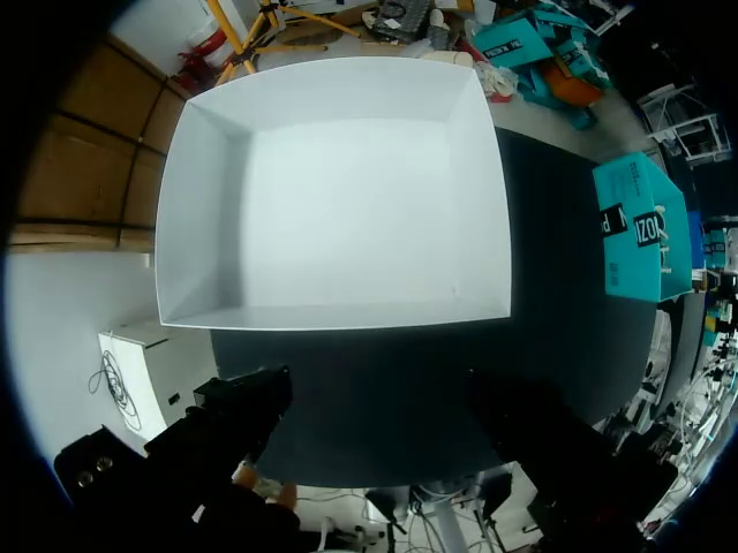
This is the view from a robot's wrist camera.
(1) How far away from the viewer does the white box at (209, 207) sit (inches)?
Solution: 12.1 in.
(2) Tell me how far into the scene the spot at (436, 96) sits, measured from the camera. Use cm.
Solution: 27.5 cm.
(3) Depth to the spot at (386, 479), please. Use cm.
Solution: 34.7 cm.
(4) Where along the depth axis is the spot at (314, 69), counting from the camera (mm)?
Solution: 222 mm.
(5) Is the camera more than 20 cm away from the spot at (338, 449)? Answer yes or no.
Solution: Yes.
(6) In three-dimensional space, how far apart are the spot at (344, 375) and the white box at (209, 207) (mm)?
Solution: 329 mm.
